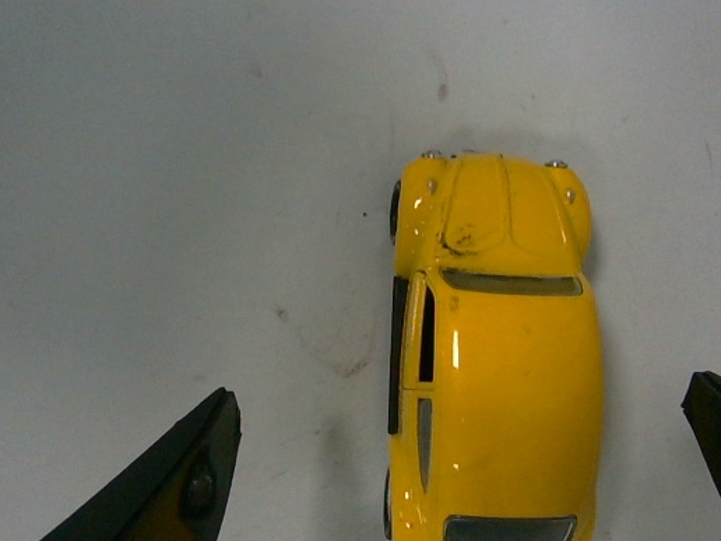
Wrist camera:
Judging from the image, how far is pixel <197, 473> from the yellow beetle toy located at <499, 375>? Measure in m.
Approximately 0.053 m
Please give distance of pixel <637, 375> from pixel <505, 519>. Measure in m.
Approximately 0.068 m
